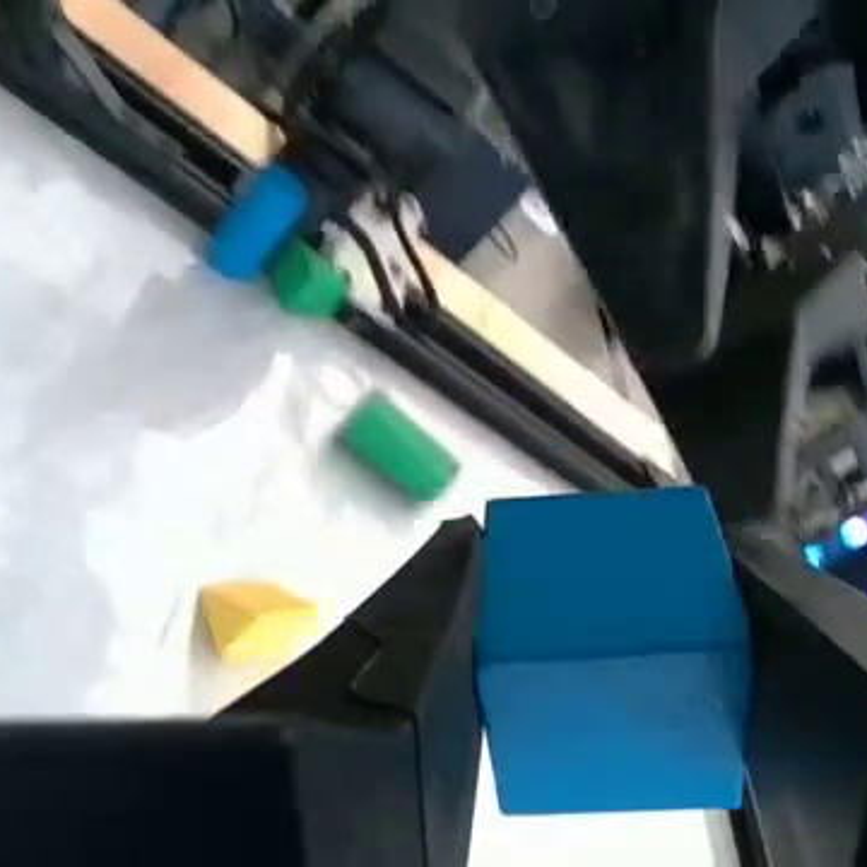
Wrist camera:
Scanning the photo from top to bottom, do you reach the blue cylinder at [261, 217] before the yellow block at [256, 615]?

Yes

To grab the blue cylinder at [261, 217], should the gripper move toward the left or right side of the image?

Left

Starting a slow downward pan at the top of the picture, which would a viewer see before the other: the blue cylinder at [261, 217] or the yellow block at [256, 615]?

The blue cylinder

If this photo were flipped vertically, which side would the blue cylinder at [261, 217] be on, left or right?

Left

If the yellow block at [256, 615] were pushed a little toward the left edge of the frame, would it get farther from the centre?

Yes

Suppose a lens blur is added that grows stronger with distance from the camera. Which of the blue cylinder at [261, 217] or the yellow block at [256, 615] would be more blurred?

The blue cylinder

